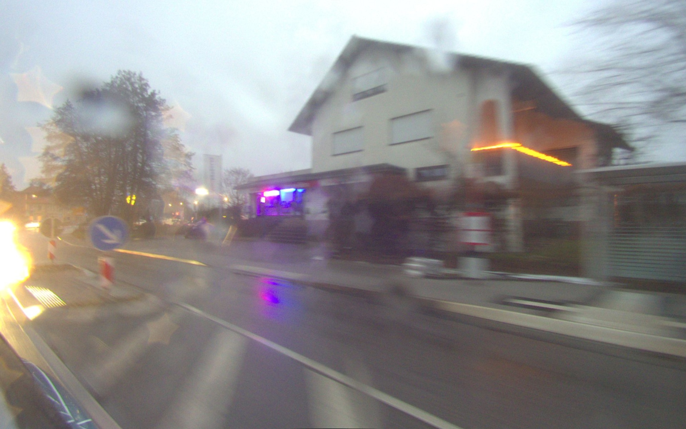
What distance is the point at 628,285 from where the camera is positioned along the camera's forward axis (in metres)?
8.09

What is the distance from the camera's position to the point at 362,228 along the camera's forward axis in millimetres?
15735

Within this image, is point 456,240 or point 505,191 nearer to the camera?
point 505,191

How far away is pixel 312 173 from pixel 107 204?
92.9 ft

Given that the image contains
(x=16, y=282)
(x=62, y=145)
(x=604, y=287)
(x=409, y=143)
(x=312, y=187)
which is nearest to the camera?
(x=604, y=287)

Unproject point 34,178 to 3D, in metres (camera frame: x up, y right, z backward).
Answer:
(3.86, -34.19, -40.26)

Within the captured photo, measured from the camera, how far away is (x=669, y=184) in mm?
8042

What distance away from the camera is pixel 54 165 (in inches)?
1562

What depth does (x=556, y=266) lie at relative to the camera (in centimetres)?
1006

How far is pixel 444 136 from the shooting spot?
1620cm

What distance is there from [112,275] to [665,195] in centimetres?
1408

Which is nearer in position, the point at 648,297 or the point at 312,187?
the point at 648,297

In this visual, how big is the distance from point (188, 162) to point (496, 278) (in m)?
40.0

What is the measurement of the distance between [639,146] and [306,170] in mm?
16453

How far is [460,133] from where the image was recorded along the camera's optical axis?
617 inches

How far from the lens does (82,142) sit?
4058 centimetres

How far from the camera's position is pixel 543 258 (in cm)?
1032

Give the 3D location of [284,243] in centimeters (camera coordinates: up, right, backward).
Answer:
(-164, -302, -2018)

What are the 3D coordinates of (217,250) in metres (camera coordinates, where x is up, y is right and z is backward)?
(-1.86, -6.20, -18.37)

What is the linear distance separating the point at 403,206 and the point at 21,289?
10.6 metres

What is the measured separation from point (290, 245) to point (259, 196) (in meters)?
8.69

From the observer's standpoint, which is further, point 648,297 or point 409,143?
point 409,143

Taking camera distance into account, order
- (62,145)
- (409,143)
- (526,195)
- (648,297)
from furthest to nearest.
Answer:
(62,145) → (409,143) → (526,195) → (648,297)
